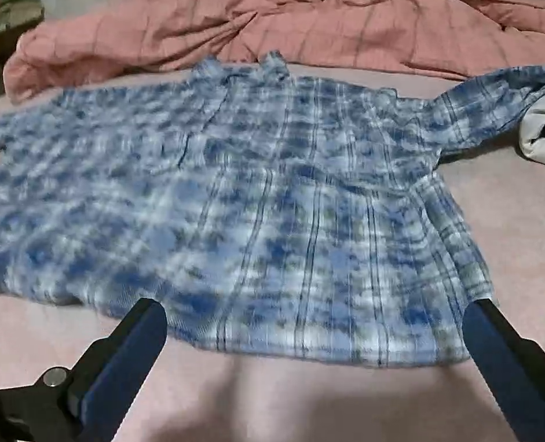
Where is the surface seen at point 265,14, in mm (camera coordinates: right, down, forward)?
(-28, -487, 745)

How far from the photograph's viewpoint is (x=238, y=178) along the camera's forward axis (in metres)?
0.34

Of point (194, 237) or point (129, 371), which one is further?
point (194, 237)

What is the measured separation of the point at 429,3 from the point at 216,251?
69.1 centimetres

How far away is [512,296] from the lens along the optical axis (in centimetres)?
19.5

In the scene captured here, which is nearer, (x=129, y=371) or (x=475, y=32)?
(x=129, y=371)

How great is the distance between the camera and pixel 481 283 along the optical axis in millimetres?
186

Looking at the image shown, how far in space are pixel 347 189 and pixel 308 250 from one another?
3.53 inches

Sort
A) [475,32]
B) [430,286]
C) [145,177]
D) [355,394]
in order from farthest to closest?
[475,32], [145,177], [430,286], [355,394]

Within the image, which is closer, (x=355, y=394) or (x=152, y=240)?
(x=355, y=394)

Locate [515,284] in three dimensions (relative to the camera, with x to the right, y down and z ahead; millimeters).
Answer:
(166, 48, 202)

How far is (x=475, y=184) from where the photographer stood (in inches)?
12.12

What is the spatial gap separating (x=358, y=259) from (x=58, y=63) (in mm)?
857

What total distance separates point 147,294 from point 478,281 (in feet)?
0.67

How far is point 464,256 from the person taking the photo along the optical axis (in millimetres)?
208

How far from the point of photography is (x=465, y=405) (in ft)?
0.47

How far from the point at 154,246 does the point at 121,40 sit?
0.66 meters

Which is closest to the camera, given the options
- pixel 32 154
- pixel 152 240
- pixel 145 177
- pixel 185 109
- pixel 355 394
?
pixel 355 394

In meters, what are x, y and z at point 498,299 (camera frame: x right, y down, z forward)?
(0.145, 0.055, 0.195)

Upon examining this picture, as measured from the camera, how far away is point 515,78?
344 millimetres

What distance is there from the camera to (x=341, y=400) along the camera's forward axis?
0.16 m

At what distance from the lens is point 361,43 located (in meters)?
0.64

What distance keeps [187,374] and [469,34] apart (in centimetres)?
78.0
